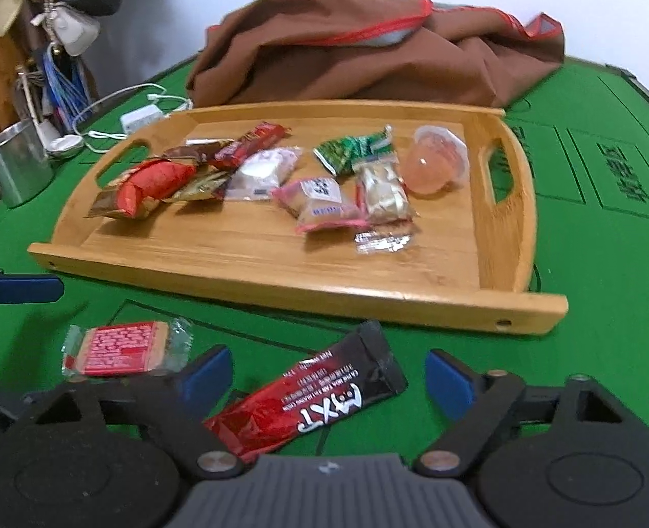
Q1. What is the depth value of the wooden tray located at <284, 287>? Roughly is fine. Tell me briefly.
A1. The depth is 8 inches.

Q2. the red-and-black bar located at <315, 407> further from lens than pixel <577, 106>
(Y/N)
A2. N

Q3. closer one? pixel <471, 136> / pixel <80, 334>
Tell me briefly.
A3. Pretty sure it's pixel <80, 334>.

